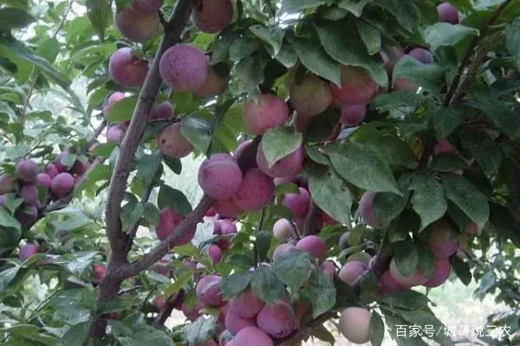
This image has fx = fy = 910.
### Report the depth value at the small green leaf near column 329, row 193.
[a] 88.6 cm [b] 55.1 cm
a

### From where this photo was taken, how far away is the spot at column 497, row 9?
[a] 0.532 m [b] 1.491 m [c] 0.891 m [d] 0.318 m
c

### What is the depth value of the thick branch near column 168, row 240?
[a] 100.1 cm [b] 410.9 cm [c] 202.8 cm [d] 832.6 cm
a

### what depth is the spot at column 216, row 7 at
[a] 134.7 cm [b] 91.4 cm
b

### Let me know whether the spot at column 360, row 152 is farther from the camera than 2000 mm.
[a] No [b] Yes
a

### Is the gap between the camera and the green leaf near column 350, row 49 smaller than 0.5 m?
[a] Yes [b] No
b

